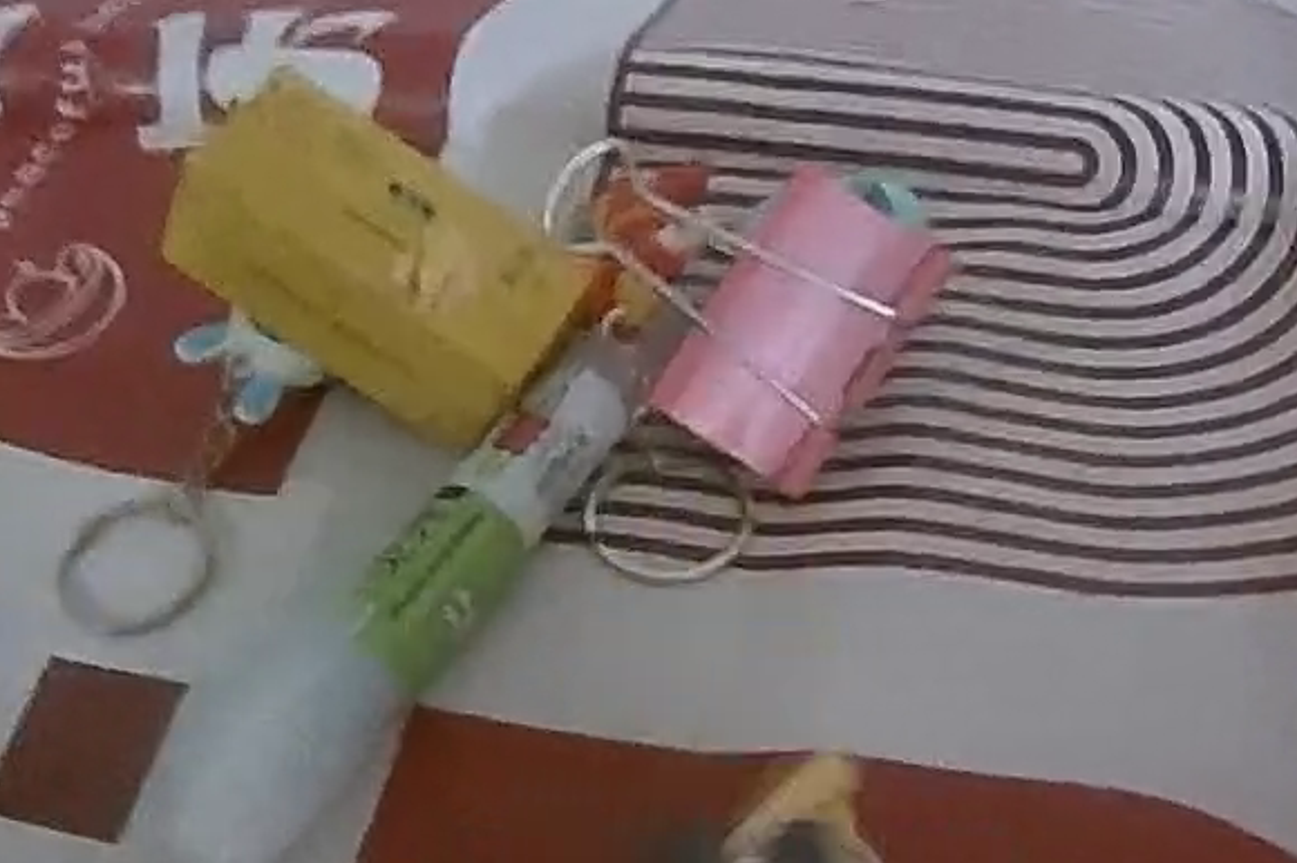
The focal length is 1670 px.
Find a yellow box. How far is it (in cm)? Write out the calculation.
Location: (325, 226)
Opposite edges: (199, 146), (537, 368)
Size in the image = √((537 - 199)² + (368 - 146)²) = 404 px
True size ≈ 7.2 cm
Depth = focal length × true size / size in the image = 1670 × 7.2 / 404 = 29.8 cm
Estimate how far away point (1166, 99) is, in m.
0.352
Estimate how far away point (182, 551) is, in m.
0.289
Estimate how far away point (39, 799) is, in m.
0.253
